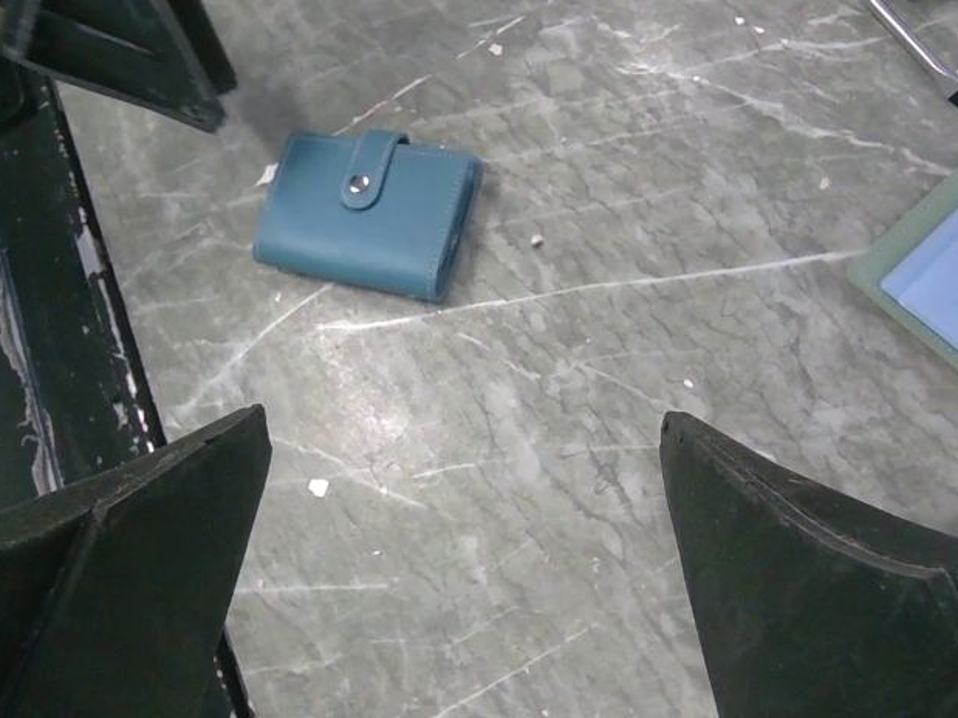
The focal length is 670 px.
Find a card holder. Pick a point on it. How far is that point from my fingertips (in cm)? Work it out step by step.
Where the fingertips would meet: at (459, 428), depth ~ 14.9 cm
Card holder: at (370, 195), depth ~ 33.0 cm
Ahead = object depth - fingertip depth = 33.0 - 14.9 = 18.1 cm
Right of the fingertips ~ -5.1 cm
Down from the fingertips ~ -9.1 cm
Distance = sqrt(ahead**2 + right**2 + down**2) = sqrt(18.1**2 + (-5.1)**2 + (-9.1)**2) = 20.9 cm
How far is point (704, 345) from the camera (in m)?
0.295
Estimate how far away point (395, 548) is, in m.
0.313
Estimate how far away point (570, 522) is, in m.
0.295
